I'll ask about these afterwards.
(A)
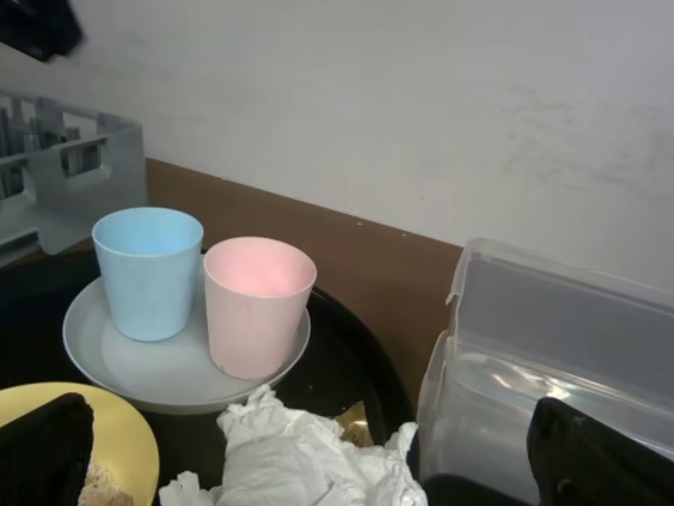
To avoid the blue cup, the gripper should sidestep right.
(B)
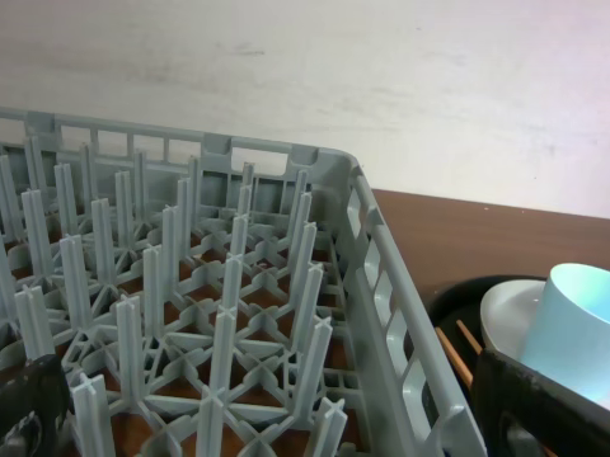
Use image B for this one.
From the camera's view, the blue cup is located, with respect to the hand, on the right.
